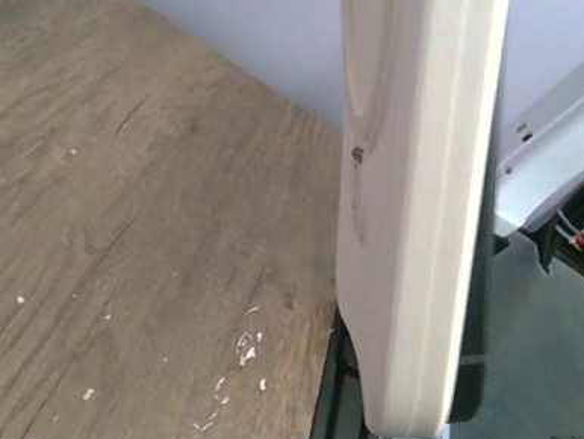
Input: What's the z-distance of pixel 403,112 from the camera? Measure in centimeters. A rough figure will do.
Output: It's roughly 8 centimeters from the lens.
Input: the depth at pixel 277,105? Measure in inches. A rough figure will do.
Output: 29 inches.
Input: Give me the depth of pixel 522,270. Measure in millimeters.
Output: 773 millimeters from the camera.
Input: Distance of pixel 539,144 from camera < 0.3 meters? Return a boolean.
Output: False
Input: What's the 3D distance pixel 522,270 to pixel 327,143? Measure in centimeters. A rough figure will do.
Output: My estimate is 31 centimeters.
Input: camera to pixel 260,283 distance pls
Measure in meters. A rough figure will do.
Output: Maybe 0.51 meters.
